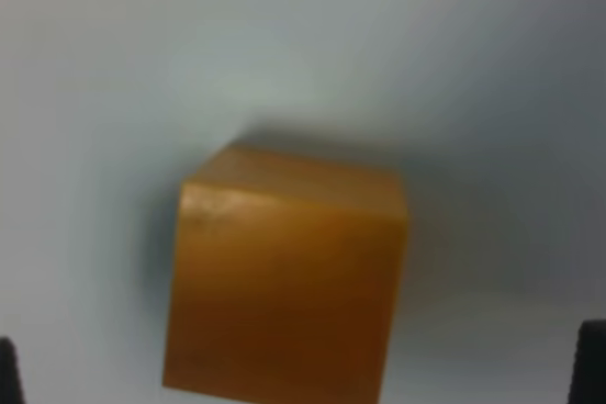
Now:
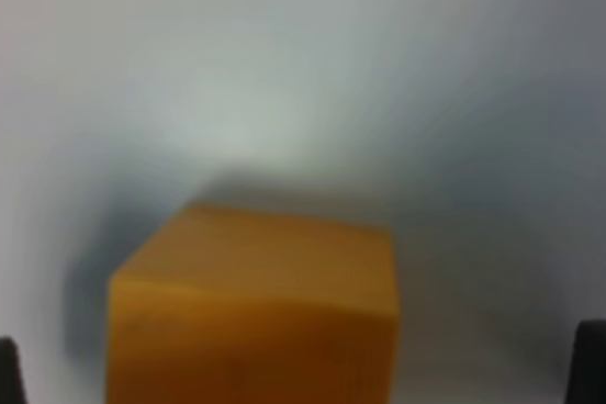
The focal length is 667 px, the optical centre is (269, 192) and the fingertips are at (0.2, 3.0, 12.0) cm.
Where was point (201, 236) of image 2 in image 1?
[242, 167]
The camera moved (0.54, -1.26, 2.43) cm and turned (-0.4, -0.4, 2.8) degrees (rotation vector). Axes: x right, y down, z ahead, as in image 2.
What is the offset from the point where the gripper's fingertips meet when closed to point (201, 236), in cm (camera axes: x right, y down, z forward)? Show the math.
Same point in image 1: (242, 167)
Lens distortion: small
With the camera's turn undone = (242, 167) rotated by (0.4, 0.4, -2.8) degrees = (245, 164)
Parallax in y = 164 - 236 = -72 px
Pixels from centre = 164 - 192 = -28 px
Depth = (focal length * move down - pixels from centre * move ahead) / parallax = (667 * (-1.26) - (-28) * 2.43) / (-72) = (-840.42 - (-68.04)) / (-72) = -772.38 / (-72) = 10.7 cm
Right of the camera = (x - centre x) * depth / focal length = (201 - 269) * 10.7 / 667 = -1.1 cm
Down from the camera = (y - centre y) * depth / focal length = (236 - 192) * 10.7 / 667 = 0.7 cm
From the fingertips = (right, down, depth) - fingertips = (-1.1, 0.7, 10.7) - (0.2, 3.0, 12.0) = (-1.3, -2.3, -1.3) cm
Would closing now pinch that exact spot? no
